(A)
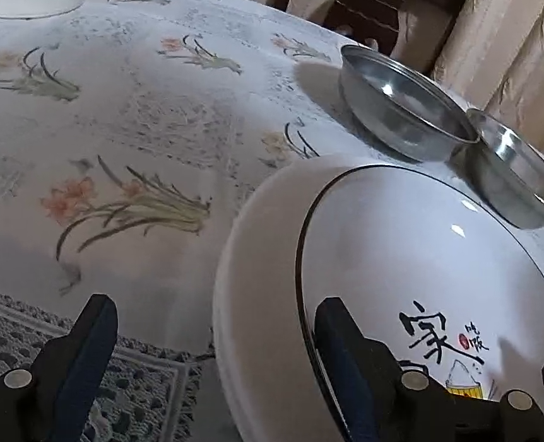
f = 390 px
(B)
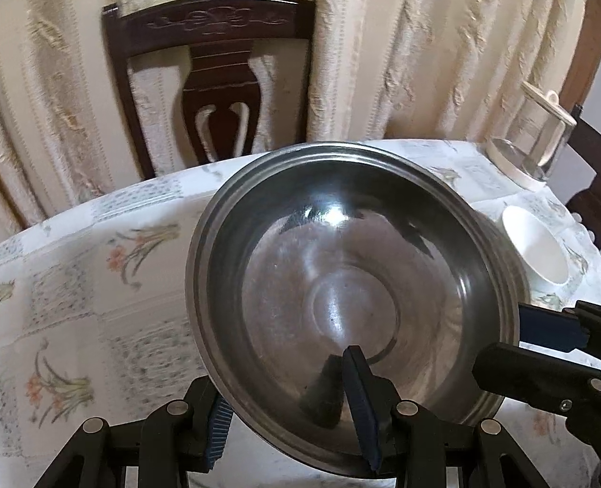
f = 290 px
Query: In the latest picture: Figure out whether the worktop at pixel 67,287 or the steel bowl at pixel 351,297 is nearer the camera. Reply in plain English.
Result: Between the steel bowl at pixel 351,297 and the worktop at pixel 67,287, the lens is nearest to the steel bowl.
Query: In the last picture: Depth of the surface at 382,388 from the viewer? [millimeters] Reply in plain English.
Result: Measured from the camera, the surface at 382,388 is 85 mm away.
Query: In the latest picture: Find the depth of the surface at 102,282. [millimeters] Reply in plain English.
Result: The depth at the surface at 102,282 is 216 mm.
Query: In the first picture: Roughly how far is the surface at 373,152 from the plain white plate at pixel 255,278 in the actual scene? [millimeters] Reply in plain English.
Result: The surface at 373,152 and the plain white plate at pixel 255,278 are 218 mm apart.
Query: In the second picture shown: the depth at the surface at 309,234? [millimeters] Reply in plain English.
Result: The z-distance from the camera to the surface at 309,234 is 150 mm.
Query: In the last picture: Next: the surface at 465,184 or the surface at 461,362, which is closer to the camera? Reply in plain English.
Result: For the surface at 465,184 versus the surface at 461,362, closer to the camera is the surface at 461,362.
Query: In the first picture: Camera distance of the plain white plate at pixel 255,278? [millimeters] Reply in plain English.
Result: The camera sees the plain white plate at pixel 255,278 at a depth of 126 mm.
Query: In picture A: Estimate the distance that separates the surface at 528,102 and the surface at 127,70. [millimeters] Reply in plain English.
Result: Measured point to point, the surface at 528,102 and the surface at 127,70 are 1016 mm apart.
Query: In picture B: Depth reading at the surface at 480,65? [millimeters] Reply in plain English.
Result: Relative to the camera, the surface at 480,65 sits at a depth of 558 mm.
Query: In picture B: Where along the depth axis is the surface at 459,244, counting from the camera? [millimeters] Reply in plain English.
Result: The surface at 459,244 lies at roughly 148 mm from the camera.
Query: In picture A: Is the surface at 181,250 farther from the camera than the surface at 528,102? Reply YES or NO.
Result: NO
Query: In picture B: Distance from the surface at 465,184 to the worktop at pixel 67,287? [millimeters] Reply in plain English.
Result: A straight line from the worktop at pixel 67,287 to the surface at 465,184 would be 521 mm long.
